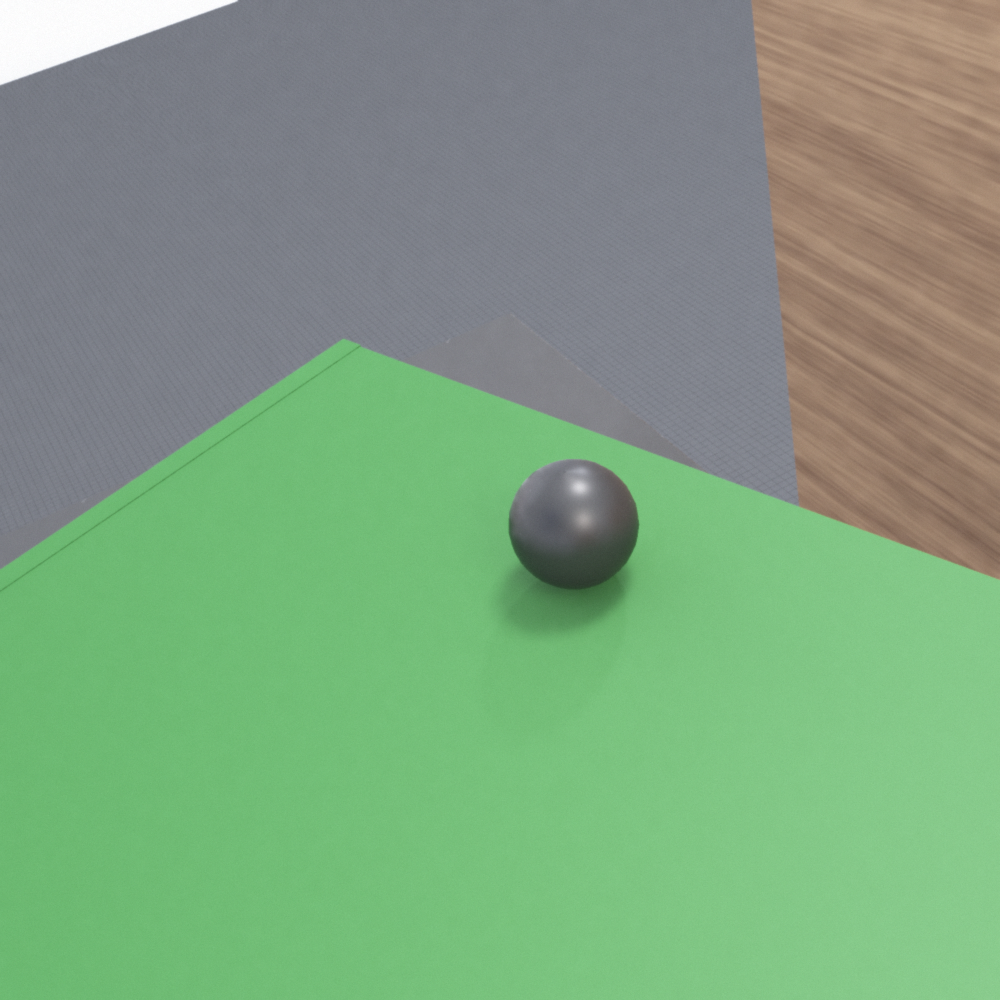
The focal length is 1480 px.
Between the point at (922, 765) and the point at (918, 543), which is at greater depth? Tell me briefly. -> It's the point at (918, 543).
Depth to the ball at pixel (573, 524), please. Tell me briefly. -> Estimated at 0.431 m.
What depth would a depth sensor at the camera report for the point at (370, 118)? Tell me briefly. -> That's 3.655 m.
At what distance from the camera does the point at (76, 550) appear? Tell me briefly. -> It's roughly 0.528 m from the lens.
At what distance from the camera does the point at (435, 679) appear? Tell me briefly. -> I'd estimate 0.438 m.
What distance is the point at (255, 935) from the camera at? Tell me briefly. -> 0.376 m, roughly.
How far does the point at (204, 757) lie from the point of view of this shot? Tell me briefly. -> 0.431 m from the camera.
